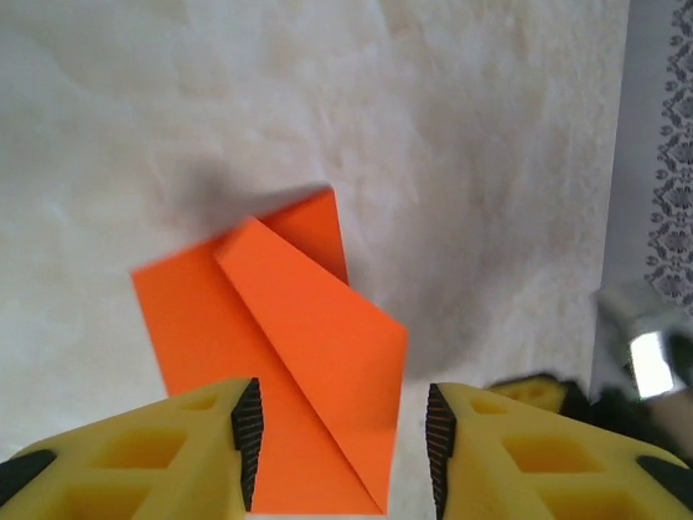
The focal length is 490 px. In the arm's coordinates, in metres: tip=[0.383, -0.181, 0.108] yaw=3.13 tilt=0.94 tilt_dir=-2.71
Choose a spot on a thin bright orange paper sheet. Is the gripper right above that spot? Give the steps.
Thin bright orange paper sheet: at (257, 302)
Going straight down, the gripper lands at: (114, 315)
Offset right in the picture ≈ 0.043 m
Offset up in the picture ≈ -0.002 m
Picture right, in the arm's axes = (cos(yaw), sin(yaw)) = (cos(3.13), sin(3.13)) = (-1.000, 0.012)
Picture up, in the arm's axes = (-sin(yaw), cos(yaw)) = (-0.012, -1.000)
Move = offset right × picture right + offset up × picture up = 0.043 × (-1.000, 0.012) + (-0.002) × (-0.012, -1.000) = (-0.043, 0.003) m
Target = tip + move = (0.383, -0.181) + (-0.043, 0.003) = (0.340, -0.178) m
Length of the move = √((-0.043)² + 0.003²) = 0.043 m
Lined up (within 0.02 m)? 0.043 ≥ 0.02, so no
